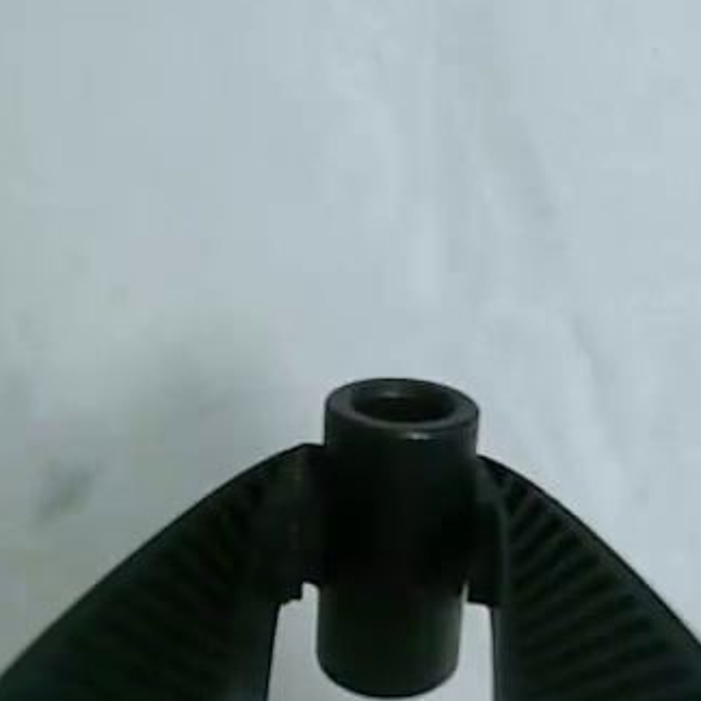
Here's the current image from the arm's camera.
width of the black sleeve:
2.0 cm
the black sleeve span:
4.3 cm
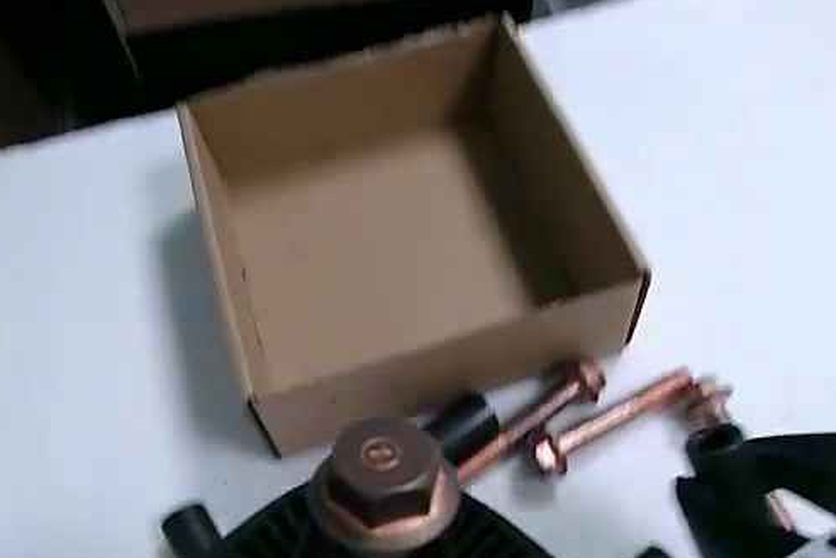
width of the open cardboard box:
15.9 cm
